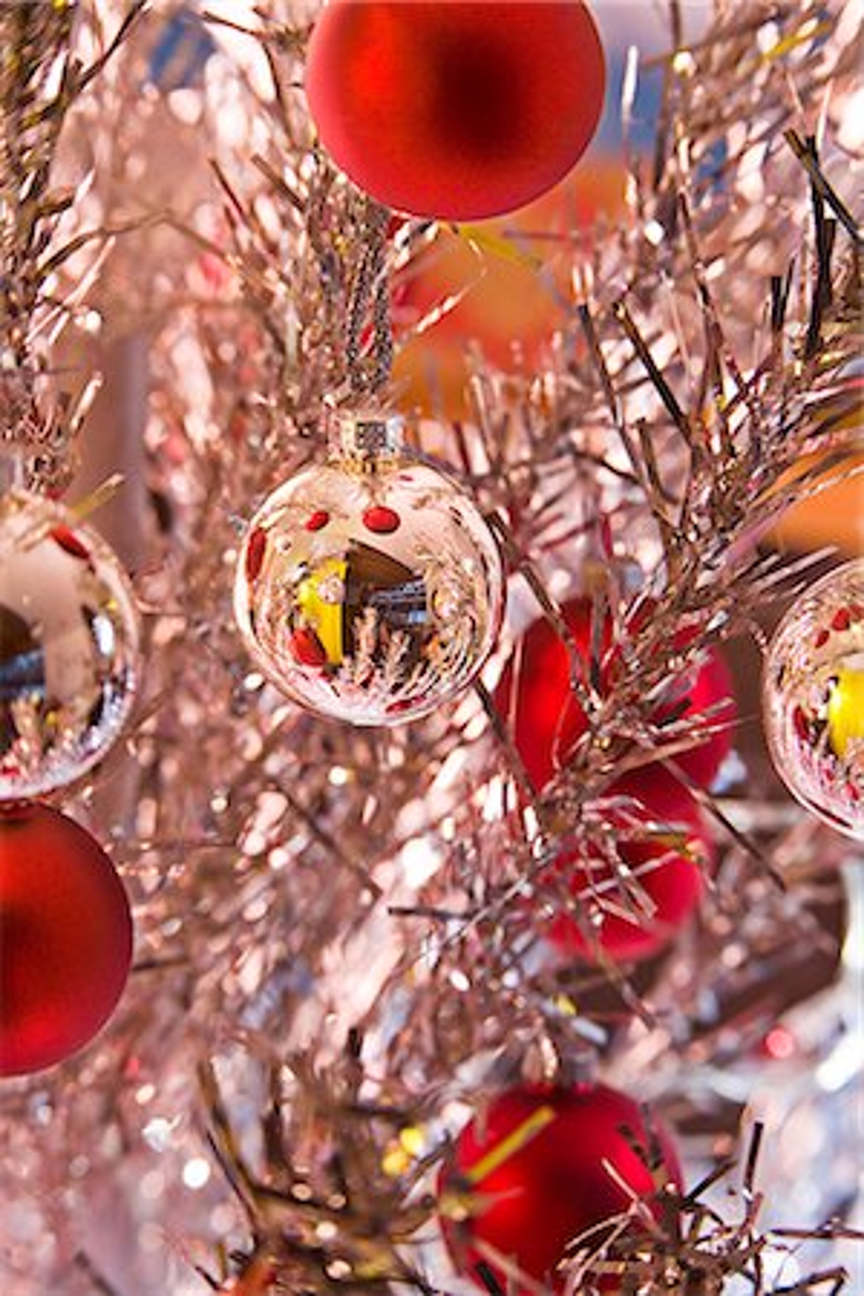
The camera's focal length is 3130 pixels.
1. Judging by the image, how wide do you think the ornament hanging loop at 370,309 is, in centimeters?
around 0.9 cm
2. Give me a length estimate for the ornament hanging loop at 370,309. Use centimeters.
around 4.4 cm
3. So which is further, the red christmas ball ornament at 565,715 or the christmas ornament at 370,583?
the red christmas ball ornament
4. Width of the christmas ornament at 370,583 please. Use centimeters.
around 5.8 cm
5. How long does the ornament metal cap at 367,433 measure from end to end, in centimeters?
around 1.6 cm
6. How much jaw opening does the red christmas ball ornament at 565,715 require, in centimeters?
around 6.1 cm
